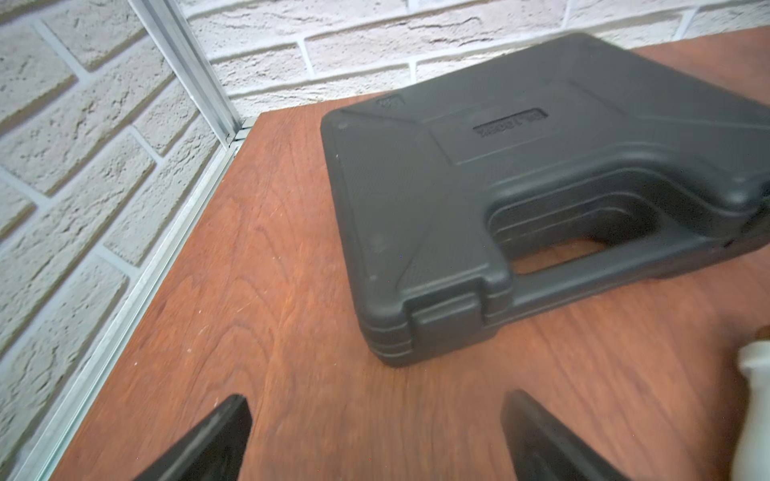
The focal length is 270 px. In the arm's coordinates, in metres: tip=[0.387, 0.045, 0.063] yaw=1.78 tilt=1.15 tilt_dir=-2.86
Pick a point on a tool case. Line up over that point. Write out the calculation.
Tool case: pixel (565, 141)
Spot straight below the gripper: (398, 424)
Gap right in the picture: about 0.105 m
Gap up in the picture: about 0.115 m
Picture right, in the arm's axes = (cos(yaw), sin(yaw)) = (cos(1.78), sin(1.78)) = (-0.208, 0.978)
Picture up, in the arm's axes = (-sin(yaw), cos(yaw)) = (-0.978, -0.208)
Move = gap right * picture right + gap up * picture up = 0.105 * (-0.208, 0.978) + 0.115 * (-0.978, -0.208) = (-0.134, 0.079) m
New position = tip + move = (0.387, 0.045) + (-0.134, 0.079) = (0.253, 0.124) m
Distance to move = sqrt((-0.134)^2 + 0.079^2) = 0.156 m
Already lined up (within 0.02 m)? 0.156 >= 0.02, so no
